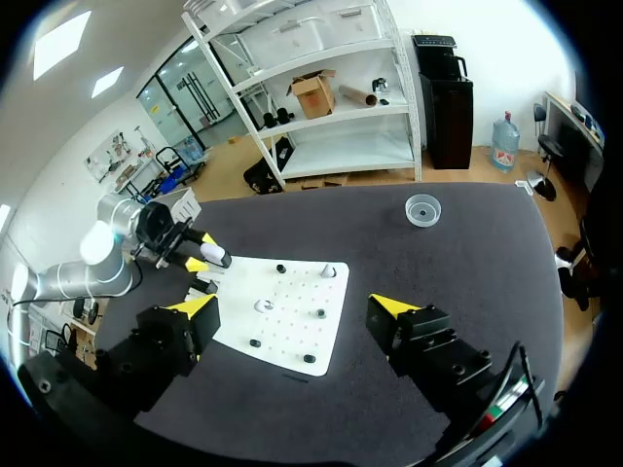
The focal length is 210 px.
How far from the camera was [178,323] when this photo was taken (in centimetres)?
6.1

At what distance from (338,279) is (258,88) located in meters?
3.388

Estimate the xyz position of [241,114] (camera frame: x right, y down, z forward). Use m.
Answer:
(-0.415, -0.814, 1.288)

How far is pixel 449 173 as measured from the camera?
1219 millimetres

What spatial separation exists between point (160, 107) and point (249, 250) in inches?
185.25

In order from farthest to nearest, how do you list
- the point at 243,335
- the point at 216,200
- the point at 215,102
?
1. the point at 215,102
2. the point at 216,200
3. the point at 243,335

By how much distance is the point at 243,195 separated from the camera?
203.2 centimetres

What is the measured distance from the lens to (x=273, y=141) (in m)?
1.689

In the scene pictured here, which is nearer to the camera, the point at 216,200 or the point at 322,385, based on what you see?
the point at 322,385

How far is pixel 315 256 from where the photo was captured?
1.051ft

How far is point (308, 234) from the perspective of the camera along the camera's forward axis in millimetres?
355

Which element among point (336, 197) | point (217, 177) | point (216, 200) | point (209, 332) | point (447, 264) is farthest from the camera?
point (217, 177)

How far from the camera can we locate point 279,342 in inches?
9.46

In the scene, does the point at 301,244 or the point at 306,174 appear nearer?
the point at 301,244

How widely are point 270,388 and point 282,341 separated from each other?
0.071m

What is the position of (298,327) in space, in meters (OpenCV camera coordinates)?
(-0.001, 0.131, 0.247)

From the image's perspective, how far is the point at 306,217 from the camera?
0.385 metres

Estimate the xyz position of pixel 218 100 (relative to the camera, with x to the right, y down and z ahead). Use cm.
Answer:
(-147.6, -230.9, 303.8)

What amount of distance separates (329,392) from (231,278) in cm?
24.9

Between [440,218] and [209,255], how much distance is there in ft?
1.289

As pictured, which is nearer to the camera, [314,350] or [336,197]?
[314,350]

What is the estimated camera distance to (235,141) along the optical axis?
3461 millimetres

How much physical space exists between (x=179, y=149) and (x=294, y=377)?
366.4cm
